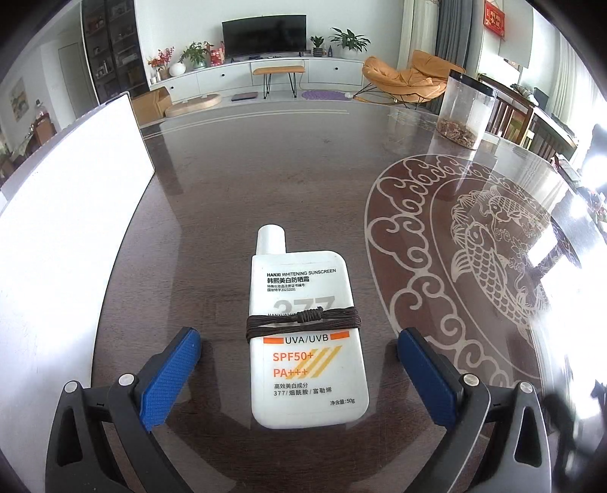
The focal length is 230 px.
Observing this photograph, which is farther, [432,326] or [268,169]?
[268,169]

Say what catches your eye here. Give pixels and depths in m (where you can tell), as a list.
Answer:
- white sunscreen bottle [305,341]: 0.081 m
- white board [65,227]
- brown cord [304,321]
- dark tabletop [213,189]: 0.183 m
- clear jar [465,108]

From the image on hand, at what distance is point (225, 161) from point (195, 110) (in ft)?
7.71

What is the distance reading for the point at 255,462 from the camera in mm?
77

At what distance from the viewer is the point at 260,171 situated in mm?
197

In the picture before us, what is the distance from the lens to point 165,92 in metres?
1.74

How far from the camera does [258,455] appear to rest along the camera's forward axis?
7.9cm

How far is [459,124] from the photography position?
0.809ft

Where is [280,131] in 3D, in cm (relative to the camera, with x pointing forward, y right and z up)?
(25.0, -2.0, 15.9)

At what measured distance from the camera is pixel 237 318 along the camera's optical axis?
0.12 m

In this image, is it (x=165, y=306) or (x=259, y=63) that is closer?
(x=165, y=306)

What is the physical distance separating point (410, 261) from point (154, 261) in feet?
0.57

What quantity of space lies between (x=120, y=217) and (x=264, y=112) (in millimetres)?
262

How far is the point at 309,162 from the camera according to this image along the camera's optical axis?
0.20 metres

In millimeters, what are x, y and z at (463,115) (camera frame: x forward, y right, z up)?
(232, 253, 225)

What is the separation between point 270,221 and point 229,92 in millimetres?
2680

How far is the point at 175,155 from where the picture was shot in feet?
0.76

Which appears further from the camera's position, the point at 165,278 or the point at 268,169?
the point at 268,169
